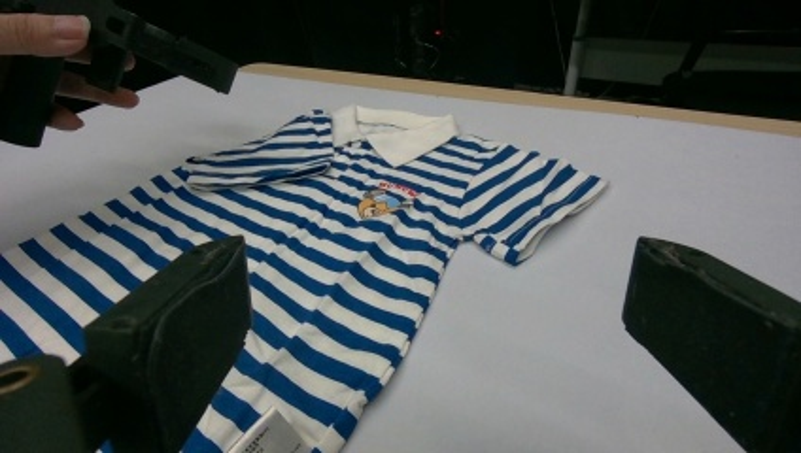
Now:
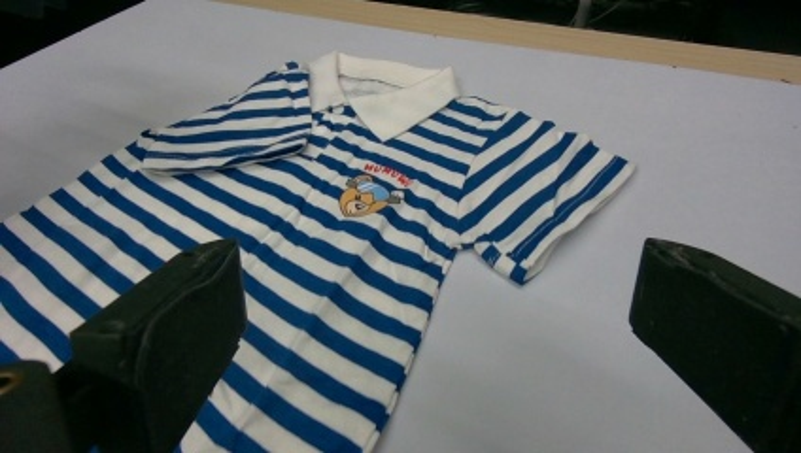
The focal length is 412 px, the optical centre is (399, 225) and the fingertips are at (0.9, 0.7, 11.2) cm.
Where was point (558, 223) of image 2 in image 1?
[544, 218]
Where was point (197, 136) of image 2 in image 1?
[235, 162]
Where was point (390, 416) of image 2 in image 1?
[403, 357]
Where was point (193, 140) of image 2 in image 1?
[231, 164]
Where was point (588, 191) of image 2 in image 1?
[570, 198]
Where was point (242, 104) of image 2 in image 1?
[274, 139]
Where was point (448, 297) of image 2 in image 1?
[452, 274]
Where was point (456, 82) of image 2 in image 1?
[456, 125]
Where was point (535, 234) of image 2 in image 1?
[525, 227]
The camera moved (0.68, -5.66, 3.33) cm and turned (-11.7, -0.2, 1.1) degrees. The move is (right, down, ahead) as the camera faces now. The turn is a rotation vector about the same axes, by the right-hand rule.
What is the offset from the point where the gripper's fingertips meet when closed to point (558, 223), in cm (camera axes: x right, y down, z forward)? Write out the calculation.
In image 1: (544, 218)
Lens distortion: small
Corrected for the turn = (544, 218) rotated by (11.7, 0.2, -1.1) degrees = (548, 129)
Parallax in y = 129 − 223 = -94 px
Pixels from centre = 129 − 225 = -96 px
Depth = (focal length × move down − pixels from centre × move ahead) ÷ parallax = (412 × (-5.66) − (-96) × 3.33) ÷ (-94) = (-2331.92 − (-319.68)) ÷ (-94) = -2012.24 ÷ (-94) = 21.4 cm
Right of the camera = (x − centre x) × depth ÷ focal length = (558 − 399) × 21.4 ÷ 412 = 8.3 cm
Down from the camera = (y − centre y) × depth ÷ focal length = (223 − 225) × 21.4 ÷ 412 = -0.1 cm
Offset = (right, down, depth) − fingertips = (8.3, -0.1, 21.4) − (0.9, 0.7, 11.2) = (7.4, -0.8, 10.2) cm
Between the fingers? no
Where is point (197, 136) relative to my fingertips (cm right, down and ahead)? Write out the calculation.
In image 1: (235, 162)
Lens distortion: small
Corrected for the turn = (235, 162) rotated by (11.7, 0.2, -1.1) degrees = (226, 75)
Parallax in y = 75 − 136 = -61 px
Pixels from centre = 75 − 225 = -150 px
Depth = (focal length × move down − pixels from centre × move ahead) ÷ parallax = (412 × (-5.66) − (-150) × 3.33) ÷ (-61) = (-2331.92 − (-499.5)) ÷ (-61) = -1832.42 ÷ (-61) = 30.0 cm
Right of the camera = (x − centre x) × depth ÷ focal length = (197 − 399) × 30.0 ÷ 412 = -14.7 cm
Down from the camera = (y − centre y) × depth ÷ focal length = (136 − 225) × 30.0 ÷ 412 = -6.5 cm
Offset = (right, down, depth) − fingertips = (-14.7, -6.5, 30.0) − (0.9, 0.7, 11.2) = (-15.6, -7.2, 18.8) cm
Between the fingers? no
